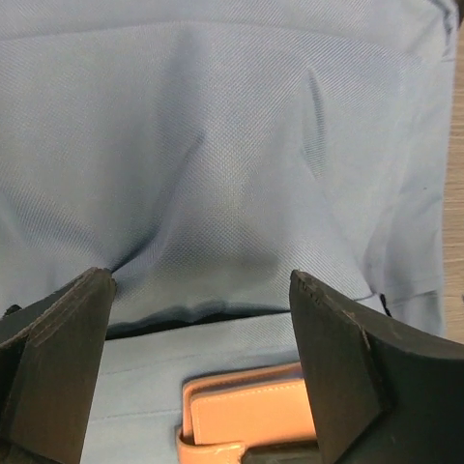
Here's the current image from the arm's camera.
I need to line up with the tan leather wallet. How far sideways?
Right: 19mm
Left/right offset of the fabric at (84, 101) with respect to the end effector?
[1] right: 51mm [2] left: 51mm
2
Along the approach direction, how far must the gripper still advance to reach the fabric?
[1] 17mm [2] 69mm [3] 34mm
2
